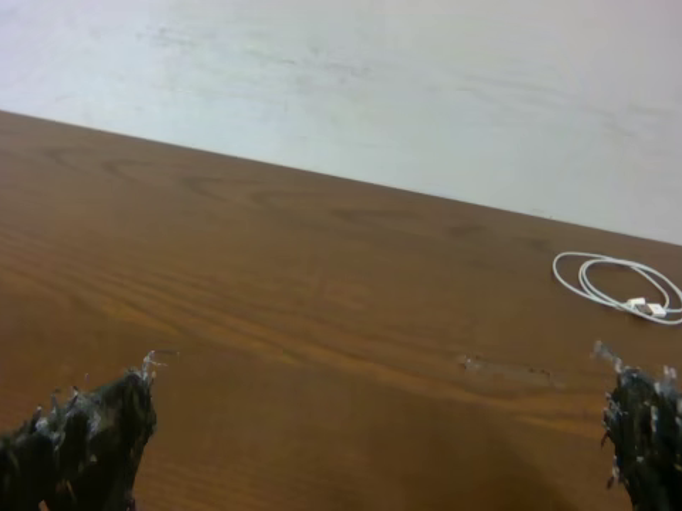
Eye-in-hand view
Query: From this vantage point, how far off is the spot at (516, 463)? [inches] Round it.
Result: roughly 11 inches
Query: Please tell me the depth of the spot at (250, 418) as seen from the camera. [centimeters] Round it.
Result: roughly 29 centimeters
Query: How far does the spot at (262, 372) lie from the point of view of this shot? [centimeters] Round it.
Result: roughly 33 centimeters
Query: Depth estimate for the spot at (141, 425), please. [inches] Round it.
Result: roughly 4 inches
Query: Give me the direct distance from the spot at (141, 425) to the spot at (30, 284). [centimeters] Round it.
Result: roughly 36 centimeters
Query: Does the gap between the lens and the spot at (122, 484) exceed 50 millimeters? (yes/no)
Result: yes
